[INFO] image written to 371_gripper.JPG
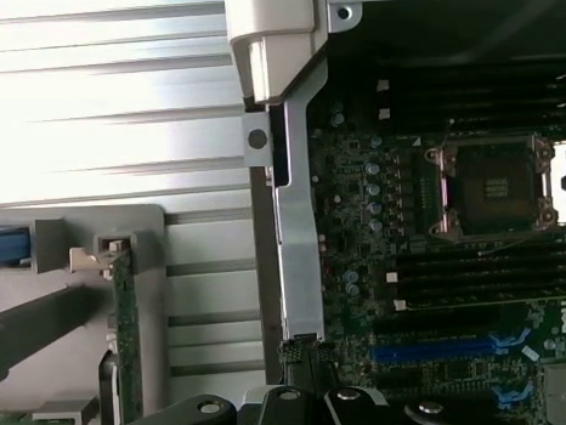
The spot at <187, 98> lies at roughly 369 millimetres from the camera.
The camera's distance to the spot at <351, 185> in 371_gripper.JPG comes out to 350 millimetres.
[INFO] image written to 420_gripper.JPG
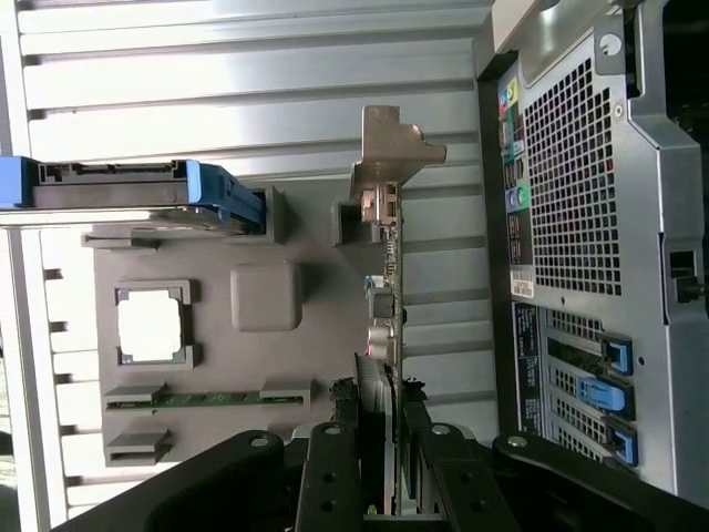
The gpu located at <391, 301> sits 151 millimetres from the camera.
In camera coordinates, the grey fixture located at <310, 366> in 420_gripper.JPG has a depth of 327 millimetres.
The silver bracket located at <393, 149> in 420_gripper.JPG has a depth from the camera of 125 millimetres.
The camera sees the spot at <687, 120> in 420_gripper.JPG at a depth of 311 millimetres.
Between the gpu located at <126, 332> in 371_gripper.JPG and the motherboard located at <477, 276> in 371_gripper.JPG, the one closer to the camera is the gpu.
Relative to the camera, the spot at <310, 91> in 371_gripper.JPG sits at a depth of 218 millimetres.
